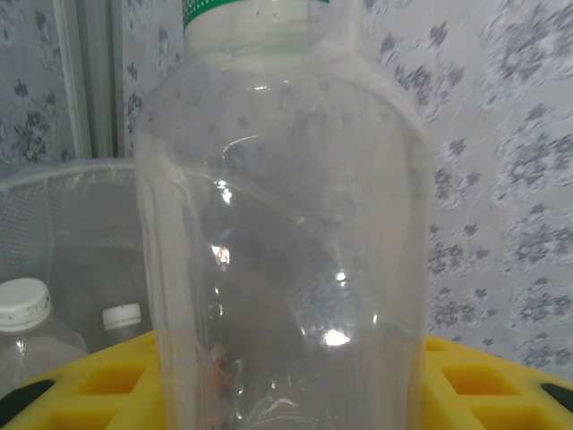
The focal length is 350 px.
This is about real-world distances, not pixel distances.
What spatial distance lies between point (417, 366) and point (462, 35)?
23.9 centimetres

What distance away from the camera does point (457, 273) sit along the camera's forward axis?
0.36 m

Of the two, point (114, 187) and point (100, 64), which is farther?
point (100, 64)

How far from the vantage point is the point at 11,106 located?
271 millimetres

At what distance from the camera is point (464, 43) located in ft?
0.77

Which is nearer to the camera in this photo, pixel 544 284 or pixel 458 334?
pixel 544 284

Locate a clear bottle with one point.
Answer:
[286, 225]

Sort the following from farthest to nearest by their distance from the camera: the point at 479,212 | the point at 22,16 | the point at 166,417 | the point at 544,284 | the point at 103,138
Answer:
1. the point at 103,138
2. the point at 544,284
3. the point at 479,212
4. the point at 22,16
5. the point at 166,417

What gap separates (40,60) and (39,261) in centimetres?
16.3

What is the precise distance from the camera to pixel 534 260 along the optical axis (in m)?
0.32

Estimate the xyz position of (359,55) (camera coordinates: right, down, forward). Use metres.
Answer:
(0.050, -0.116, 0.254)

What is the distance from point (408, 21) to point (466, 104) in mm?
74

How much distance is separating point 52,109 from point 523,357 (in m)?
0.56

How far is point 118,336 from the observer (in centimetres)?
31.1

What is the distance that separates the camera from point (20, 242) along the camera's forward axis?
215 mm

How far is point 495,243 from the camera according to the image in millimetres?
323

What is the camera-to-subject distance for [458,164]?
0.944 ft

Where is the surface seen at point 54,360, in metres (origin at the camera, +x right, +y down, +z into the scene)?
(-0.167, 0.102, 0.245)
